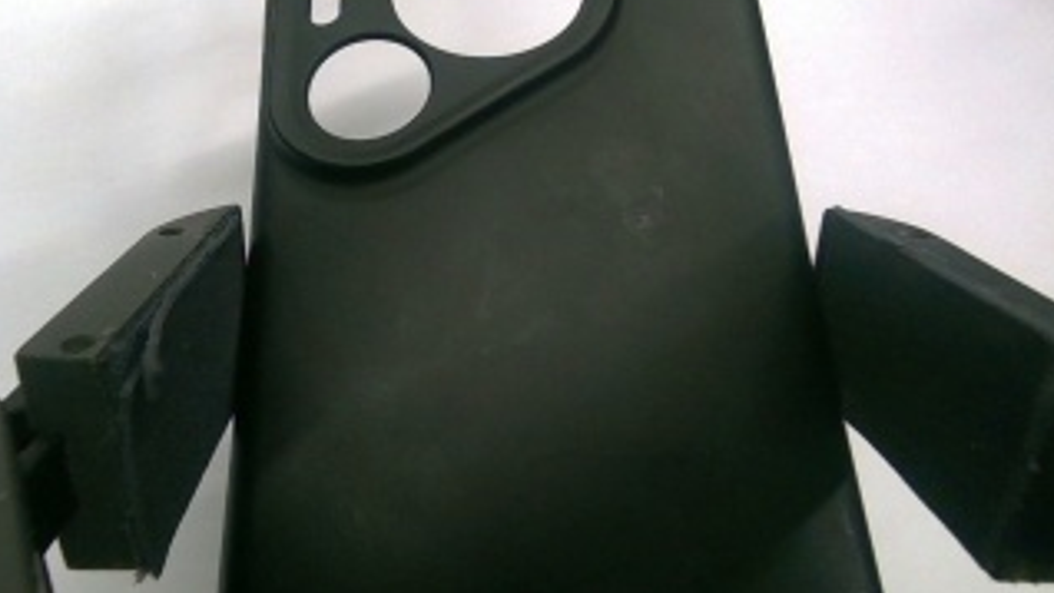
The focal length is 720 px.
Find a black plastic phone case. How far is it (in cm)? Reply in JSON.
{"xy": [545, 455], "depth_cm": 8.1}
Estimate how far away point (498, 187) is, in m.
0.090
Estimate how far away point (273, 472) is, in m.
0.085
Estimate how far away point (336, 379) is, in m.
0.087
